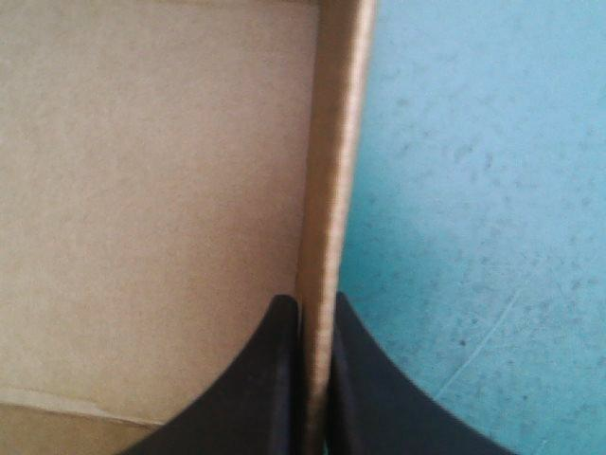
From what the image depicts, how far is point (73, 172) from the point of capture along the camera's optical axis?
0.605 ft

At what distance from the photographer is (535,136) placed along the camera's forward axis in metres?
0.178

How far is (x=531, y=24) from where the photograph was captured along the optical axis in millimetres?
175

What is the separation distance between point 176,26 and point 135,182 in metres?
0.062

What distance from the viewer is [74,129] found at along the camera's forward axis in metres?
0.184

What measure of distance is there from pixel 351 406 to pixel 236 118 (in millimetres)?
128

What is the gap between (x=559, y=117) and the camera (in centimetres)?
17.6

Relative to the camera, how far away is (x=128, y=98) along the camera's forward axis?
18.1cm

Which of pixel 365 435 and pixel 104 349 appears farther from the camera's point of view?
pixel 104 349

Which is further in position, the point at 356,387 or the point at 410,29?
the point at 410,29

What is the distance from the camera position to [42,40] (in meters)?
0.184

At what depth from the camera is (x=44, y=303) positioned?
18.7 centimetres

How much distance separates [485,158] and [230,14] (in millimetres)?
111

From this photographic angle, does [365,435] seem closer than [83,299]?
Yes

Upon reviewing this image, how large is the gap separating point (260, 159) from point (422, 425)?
12.6cm

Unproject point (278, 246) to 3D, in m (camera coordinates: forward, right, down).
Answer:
(0.179, -0.009, 0.016)

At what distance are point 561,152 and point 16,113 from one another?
0.210 m

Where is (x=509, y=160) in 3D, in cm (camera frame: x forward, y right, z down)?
(17.9, 7.9, -1.7)

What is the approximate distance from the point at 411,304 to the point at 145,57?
5.56 inches

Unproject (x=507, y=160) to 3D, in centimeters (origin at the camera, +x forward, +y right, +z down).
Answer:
(17.9, 7.8, -1.7)

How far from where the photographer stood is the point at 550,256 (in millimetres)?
180
